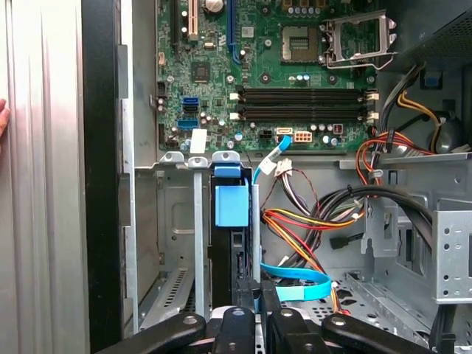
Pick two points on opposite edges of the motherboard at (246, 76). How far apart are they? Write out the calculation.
Actual size ~ 24.3 cm
Opposite edges: (157, 76), (375, 76)
Size in pixels = 375 - 157 = 218 px
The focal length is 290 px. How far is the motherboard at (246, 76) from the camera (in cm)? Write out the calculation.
Depth = focal length * actual size / size in pixels = 290 * 24.3 / 218 = 32.3 cm
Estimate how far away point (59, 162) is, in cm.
33.9
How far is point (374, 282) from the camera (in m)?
0.33
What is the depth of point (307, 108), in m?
0.32
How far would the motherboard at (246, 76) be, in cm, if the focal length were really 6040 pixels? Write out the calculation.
Depth = focal length * actual size / size in pixels = 6040 * 24.3 / 218 = 673.3 cm
